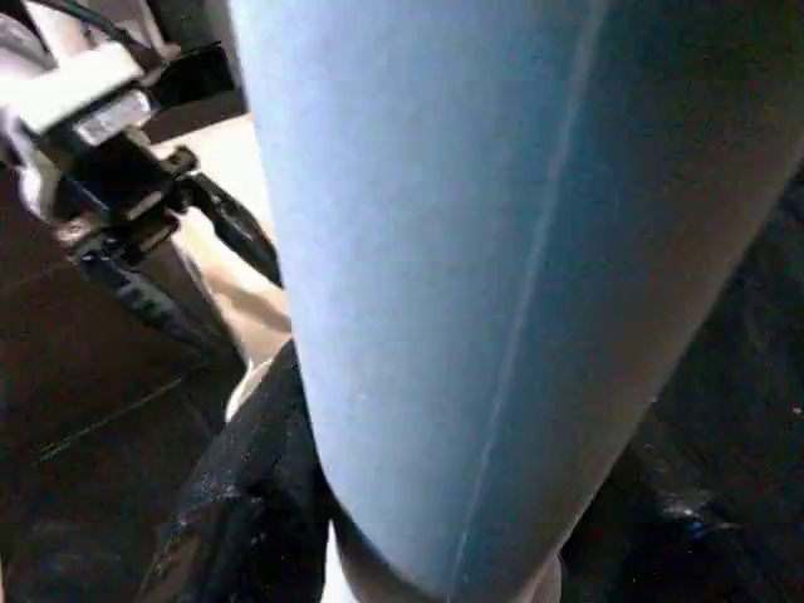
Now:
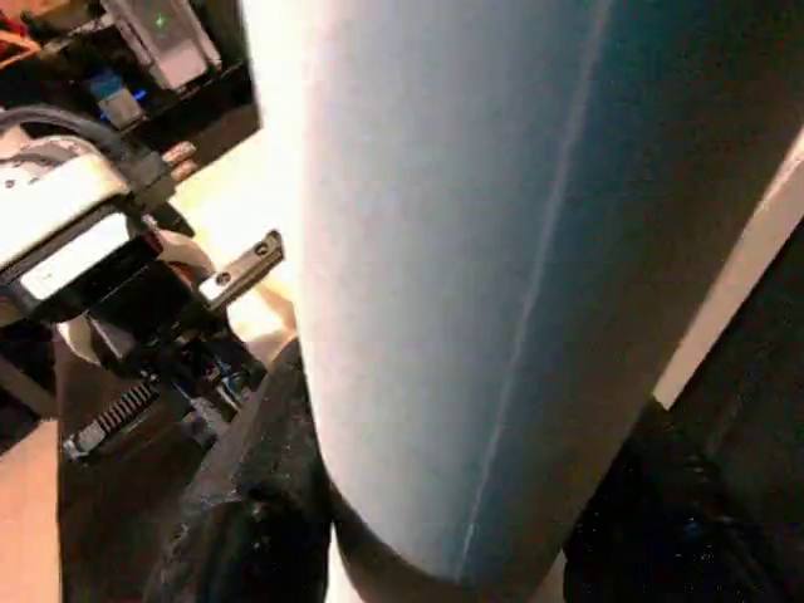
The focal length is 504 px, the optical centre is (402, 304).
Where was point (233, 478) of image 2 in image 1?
on the gripper
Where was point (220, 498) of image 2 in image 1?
on the gripper
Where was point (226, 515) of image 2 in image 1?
on the gripper
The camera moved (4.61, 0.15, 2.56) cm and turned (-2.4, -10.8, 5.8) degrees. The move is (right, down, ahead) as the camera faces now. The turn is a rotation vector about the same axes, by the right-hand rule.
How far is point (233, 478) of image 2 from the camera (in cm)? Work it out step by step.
Match in image 1: it moves with the camera, so can't triangulate
Depth by eye ~ 6.7 cm
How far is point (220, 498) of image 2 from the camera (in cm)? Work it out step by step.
Match in image 1: it moves with the camera, so can't triangulate
Depth by eye ~ 6.4 cm
